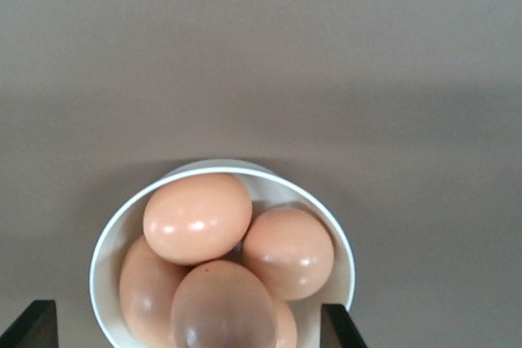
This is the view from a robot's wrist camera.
the bowl at pixel x=109, y=304 left or right of hand:
left
topmost egg visible:
yes
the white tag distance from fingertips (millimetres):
white tag not found
